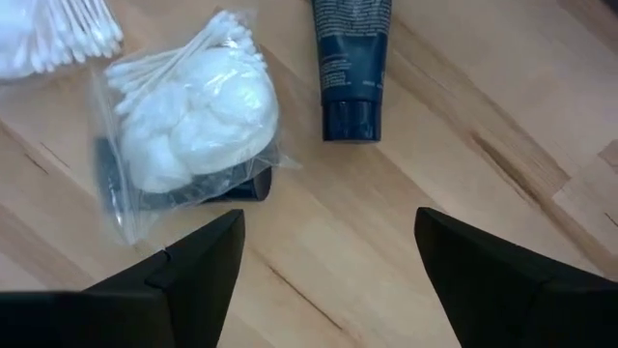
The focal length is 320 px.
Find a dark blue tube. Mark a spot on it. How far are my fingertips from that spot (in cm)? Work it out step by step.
Where the fingertips would meet: at (338, 226), depth: about 10.9 cm
Dark blue tube: at (352, 20), depth: about 15.1 cm
Ahead = object depth - fingertip depth = 15.1 - 10.9 = 4.2 cm
Right of the fingertips: about 1.1 cm
Down from the fingertips: about -9.1 cm
Total distance = sqrt(ahead^2 + right^2 + down^2) = sqrt(4.2^2 + 1.1^2 + (-9.1)^2) = 10.1 cm
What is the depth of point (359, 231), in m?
0.18
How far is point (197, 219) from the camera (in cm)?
18.8
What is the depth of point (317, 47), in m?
0.17
